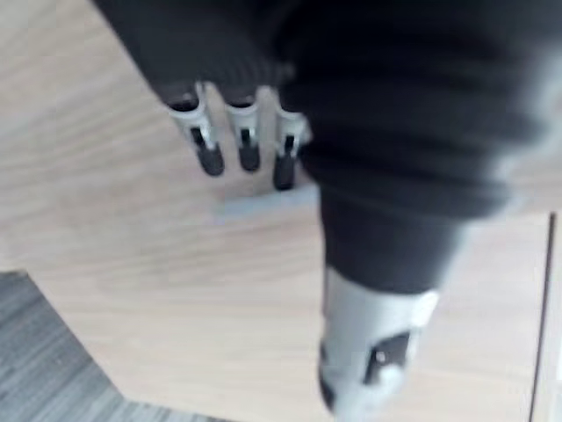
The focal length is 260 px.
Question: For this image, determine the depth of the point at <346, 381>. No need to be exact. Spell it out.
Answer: three inches

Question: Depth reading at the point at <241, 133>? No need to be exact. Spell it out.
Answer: six inches

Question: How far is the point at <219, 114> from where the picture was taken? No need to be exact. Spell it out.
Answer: nine inches

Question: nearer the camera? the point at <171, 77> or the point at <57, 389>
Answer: the point at <171, 77>

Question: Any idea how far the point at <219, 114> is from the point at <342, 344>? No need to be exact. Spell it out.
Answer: eight inches

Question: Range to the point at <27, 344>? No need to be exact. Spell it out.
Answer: twenty-one inches

